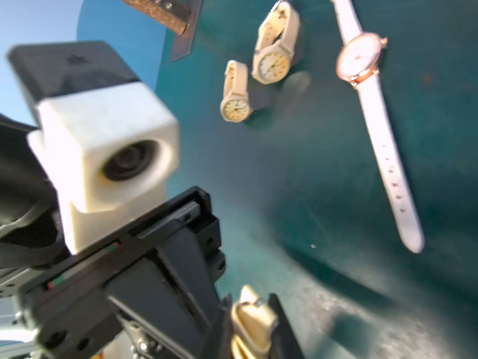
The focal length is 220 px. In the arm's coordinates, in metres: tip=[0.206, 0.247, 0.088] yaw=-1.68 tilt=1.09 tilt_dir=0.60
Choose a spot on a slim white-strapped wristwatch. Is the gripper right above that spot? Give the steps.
Slim white-strapped wristwatch: at (356, 69)
Going straight down, the gripper lands at: (344, 294)
Offset right in the picture ≈ 0.030 m
Offset up in the picture ≈ 0.136 m
Picture right, in the arm's axes = (cos(yaw), sin(yaw)) = (cos(-1.68), sin(-1.68)) = (-0.109, -0.994)
Picture up, in the arm's axes = (-sin(yaw), cos(yaw)) = (0.994, -0.109)
Move = offset right × picture right + offset up × picture up = 0.030 × (-0.109, -0.994) + 0.136 × (0.994, -0.109) = (0.132, -0.045) m
Target = tip + move = (0.206, 0.247) + (0.132, -0.045) = (0.338, 0.202) m
Length of the move = √(0.132² + (-0.045)²) = 0.139 m
Lined up (within 0.02 m)? 0.139 ≥ 0.02, so no
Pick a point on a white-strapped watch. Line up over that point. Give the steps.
White-strapped watch: at (273, 56)
Going straight down, the gripper lands at: (344, 294)
Offset right in the picture ≈ -0.032 m
Offset up in the picture ≈ 0.185 m
Picture right, in the arm's axes = (cos(yaw), sin(yaw)) = (cos(-1.68), sin(-1.68)) = (-0.109, -0.994)
Picture up, in the arm's axes = (-sin(yaw), cos(yaw)) = (0.994, -0.109)
Move = offset right × picture right + offset up × picture up = -0.032 × (-0.109, -0.994) + 0.185 × (0.994, -0.109) = (0.187, 0.012) m
Target = tip + move = (0.206, 0.247) + (0.187, 0.012) = (0.393, 0.259) m
Length of the move = √(0.187² + 0.012²) = 0.187 m
Lined up to begin with (within 0.02 m)? 0.187 ≥ 0.02, so no
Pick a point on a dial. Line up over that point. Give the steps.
Dial: at (235, 110)
Going straight down, the gripper lands at: (344, 294)
Offset right in the picture ≈ -0.091 m
Offset up in the picture ≈ 0.163 m
Picture right, in the arm's axes = (cos(yaw), sin(yaw)) = (cos(-1.68), sin(-1.68)) = (-0.109, -0.994)
Picture up, in the arm's axes = (-sin(yaw), cos(yaw)) = (0.994, -0.109)
Move = offset right × picture right + offset up × picture up = -0.091 × (-0.109, -0.994) + 0.163 × (0.994, -0.109) = (0.172, 0.073) m
Target = tip + move = (0.206, 0.247) + (0.172, 0.073) = (0.378, 0.320) m
Length of the move = √(0.172² + 0.073²) = 0.187 m
Lined up to begin with (within 0.02 m)? 0.187 ≥ 0.02, so no
